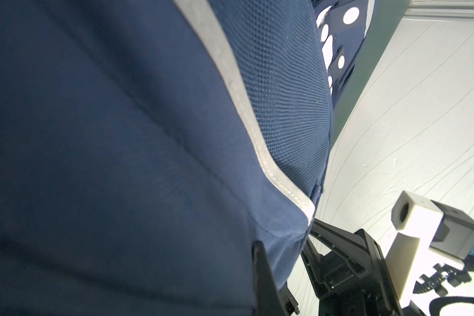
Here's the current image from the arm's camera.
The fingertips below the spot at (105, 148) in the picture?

yes

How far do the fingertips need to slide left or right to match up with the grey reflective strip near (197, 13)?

11 mm left

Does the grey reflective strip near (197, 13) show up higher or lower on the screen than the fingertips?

higher

